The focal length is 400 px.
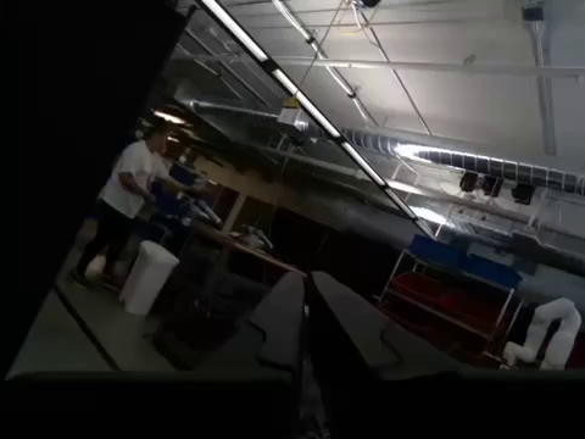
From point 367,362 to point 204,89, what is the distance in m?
5.535

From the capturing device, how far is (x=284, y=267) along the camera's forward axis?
13.730 feet

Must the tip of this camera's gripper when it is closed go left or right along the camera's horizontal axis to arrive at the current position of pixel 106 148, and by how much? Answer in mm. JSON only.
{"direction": "left", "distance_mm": 608}

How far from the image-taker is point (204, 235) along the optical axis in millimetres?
4133

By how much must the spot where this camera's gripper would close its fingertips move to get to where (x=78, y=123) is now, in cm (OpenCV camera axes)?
(-65.9, -31.3, 106.3)

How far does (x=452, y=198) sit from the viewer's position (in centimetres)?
442.9

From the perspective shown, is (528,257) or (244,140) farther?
(244,140)

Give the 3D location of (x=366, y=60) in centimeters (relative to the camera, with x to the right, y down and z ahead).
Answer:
(63.8, -138.4, 347.0)

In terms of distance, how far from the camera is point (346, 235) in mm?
4608

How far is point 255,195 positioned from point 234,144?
769 mm

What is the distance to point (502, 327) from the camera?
361.9 centimetres

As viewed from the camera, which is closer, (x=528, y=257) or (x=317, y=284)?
(x=317, y=284)

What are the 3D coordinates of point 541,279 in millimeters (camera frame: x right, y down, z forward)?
(2509, 609, 4061)

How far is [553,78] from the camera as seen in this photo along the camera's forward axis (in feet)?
8.812

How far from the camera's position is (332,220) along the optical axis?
4762 millimetres

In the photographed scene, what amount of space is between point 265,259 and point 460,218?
2.165 metres

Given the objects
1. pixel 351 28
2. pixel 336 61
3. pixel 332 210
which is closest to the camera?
pixel 351 28

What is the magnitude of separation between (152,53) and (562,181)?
3.515 meters

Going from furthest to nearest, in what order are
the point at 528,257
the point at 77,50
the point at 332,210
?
1. the point at 332,210
2. the point at 528,257
3. the point at 77,50

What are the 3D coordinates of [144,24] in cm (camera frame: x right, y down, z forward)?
(-43.9, -57.6, 114.8)

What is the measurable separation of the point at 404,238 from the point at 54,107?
3880 millimetres

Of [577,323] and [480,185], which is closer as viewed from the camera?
[577,323]

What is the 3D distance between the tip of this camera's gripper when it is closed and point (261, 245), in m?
4.335

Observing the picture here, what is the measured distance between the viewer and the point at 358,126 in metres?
4.361

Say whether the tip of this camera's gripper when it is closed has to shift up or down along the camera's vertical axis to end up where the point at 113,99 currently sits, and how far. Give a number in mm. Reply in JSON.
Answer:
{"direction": "up", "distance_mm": 390}

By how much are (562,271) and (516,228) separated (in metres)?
0.647

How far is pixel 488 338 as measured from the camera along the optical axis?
140.67 inches
